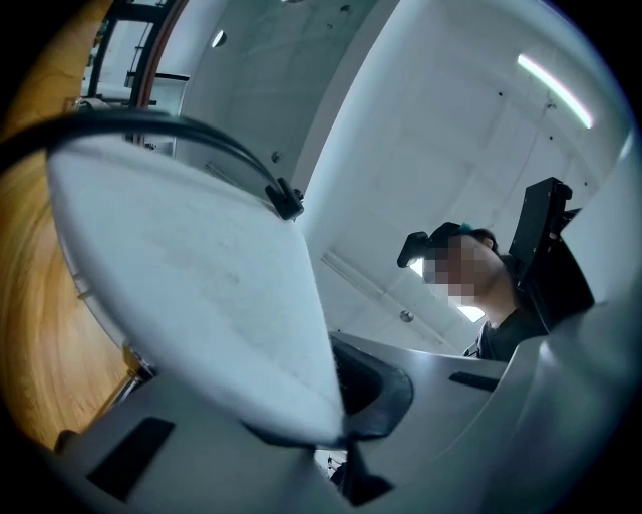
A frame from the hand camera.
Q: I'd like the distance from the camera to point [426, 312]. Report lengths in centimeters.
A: Its depth is about 189.6 centimeters.
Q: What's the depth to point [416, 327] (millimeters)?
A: The camera is 1960 millimeters from point [416, 327].
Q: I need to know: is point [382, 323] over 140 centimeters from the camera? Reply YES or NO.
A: YES
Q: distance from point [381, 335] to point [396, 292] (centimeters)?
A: It's about 76.7 centimeters.
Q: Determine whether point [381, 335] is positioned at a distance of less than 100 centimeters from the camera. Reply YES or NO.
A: NO
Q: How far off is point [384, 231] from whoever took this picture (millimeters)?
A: About 1873 millimeters.
